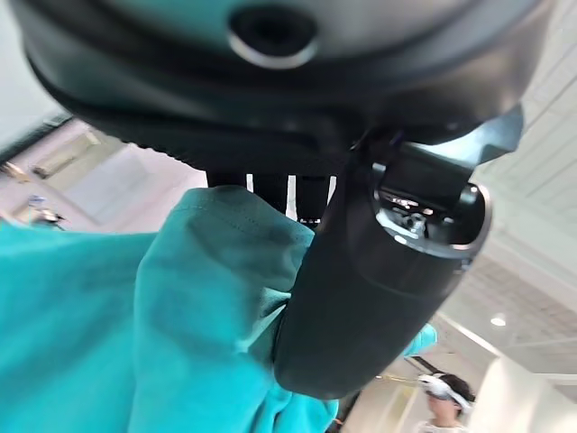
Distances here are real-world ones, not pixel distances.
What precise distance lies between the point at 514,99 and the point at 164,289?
0.116 m

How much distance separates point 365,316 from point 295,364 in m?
0.031

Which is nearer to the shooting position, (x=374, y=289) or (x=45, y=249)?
(x=374, y=289)

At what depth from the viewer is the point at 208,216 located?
103 mm

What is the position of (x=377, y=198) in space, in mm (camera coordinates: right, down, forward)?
(18, -7, 63)

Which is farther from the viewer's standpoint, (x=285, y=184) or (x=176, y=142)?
(x=285, y=184)

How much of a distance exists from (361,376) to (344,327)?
2.3 cm

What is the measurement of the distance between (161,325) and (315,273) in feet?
0.209

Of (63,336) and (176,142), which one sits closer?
(176,142)

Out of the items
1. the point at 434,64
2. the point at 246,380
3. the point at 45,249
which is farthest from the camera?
the point at 45,249

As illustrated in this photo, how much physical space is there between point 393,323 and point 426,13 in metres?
0.067

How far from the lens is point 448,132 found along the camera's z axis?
0.201ft

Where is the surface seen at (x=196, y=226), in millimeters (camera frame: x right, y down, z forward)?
(-40, 0, 102)

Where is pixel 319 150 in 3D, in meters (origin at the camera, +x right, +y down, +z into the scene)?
(0.005, -0.020, 0.070)

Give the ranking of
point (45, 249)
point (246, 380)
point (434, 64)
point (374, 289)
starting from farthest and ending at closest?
point (45, 249) > point (246, 380) > point (374, 289) > point (434, 64)

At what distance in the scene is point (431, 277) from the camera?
0.064 meters

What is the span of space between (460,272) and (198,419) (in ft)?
0.321

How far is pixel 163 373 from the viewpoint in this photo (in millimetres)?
98

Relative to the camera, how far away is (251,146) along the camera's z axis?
0.066 m

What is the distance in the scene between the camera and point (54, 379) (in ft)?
0.361

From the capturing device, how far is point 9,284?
120 millimetres

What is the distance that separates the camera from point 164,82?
1.91 inches

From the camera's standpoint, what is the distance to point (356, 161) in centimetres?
6.7
